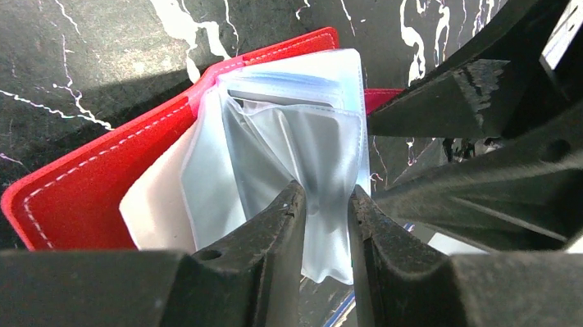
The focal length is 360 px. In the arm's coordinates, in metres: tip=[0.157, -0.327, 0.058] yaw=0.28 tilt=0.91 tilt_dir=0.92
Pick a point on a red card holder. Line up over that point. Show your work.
Red card holder: at (60, 204)
Spot straight below the gripper: (324, 188)
Gap right in the image ≈ -0.084 m
Gap up in the image ≈ 0.013 m, ignoring height (the point only appears below the landing spot because of the viewpoint)
Image right, in the arm's axes = (cos(yaw), sin(yaw)) = (cos(0.28), sin(0.28)) = (0.961, 0.276)
Image up, in the arm's axes = (-sin(yaw), cos(yaw)) = (-0.276, 0.961)
Move = gap right × image right + gap up × image up = -0.084 × (0.961, 0.276) + 0.013 × (-0.276, 0.961) = (-0.084, -0.011) m
Goal = tip + move = (0.157, -0.327) + (-0.084, -0.011) = (0.073, -0.338) m
Length of the move = √((-0.084)² + (-0.011)²) = 0.085 m
Already lined up (within 0.02 m)? 0.085 ≥ 0.02, so no
